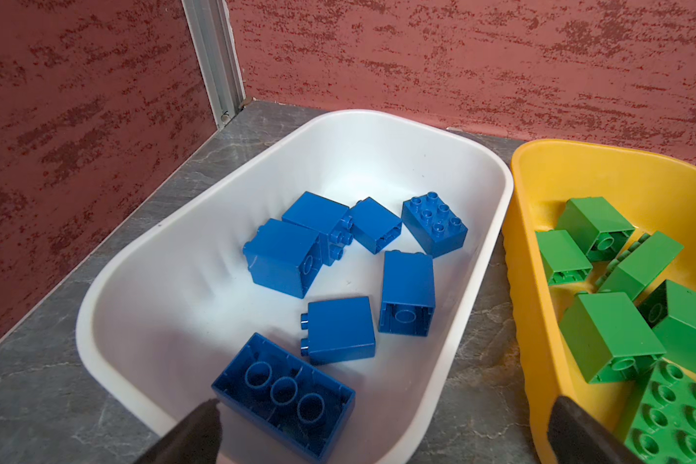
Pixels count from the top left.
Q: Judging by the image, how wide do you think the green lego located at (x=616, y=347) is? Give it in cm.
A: ~4.4 cm
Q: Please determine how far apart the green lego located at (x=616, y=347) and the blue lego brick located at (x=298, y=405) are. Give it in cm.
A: ~17.1 cm
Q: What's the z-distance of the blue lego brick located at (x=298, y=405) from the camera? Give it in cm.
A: ~16.0 cm
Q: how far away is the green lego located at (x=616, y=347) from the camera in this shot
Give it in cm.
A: ~18.1 cm
